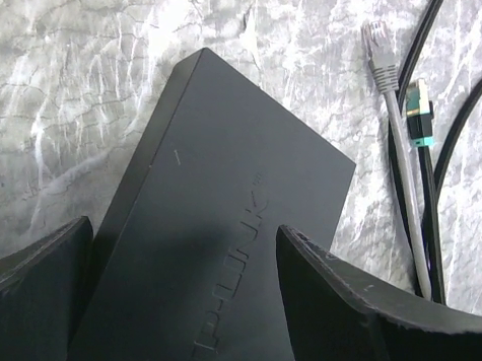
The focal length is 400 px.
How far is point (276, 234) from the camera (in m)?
0.158
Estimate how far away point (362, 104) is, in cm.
24.0
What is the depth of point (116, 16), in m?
0.161
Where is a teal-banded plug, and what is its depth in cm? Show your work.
Pixel: (418, 104)
Edges: (418, 79), (420, 146)
Apparent size = sqrt((420 - 418)**2 + (146 - 79)**2) = 67 px
Actual size ~ 4.3 cm
Distance = focal length * actual size / apparent size = 400 * 4.3 / 67 = 25.7 cm
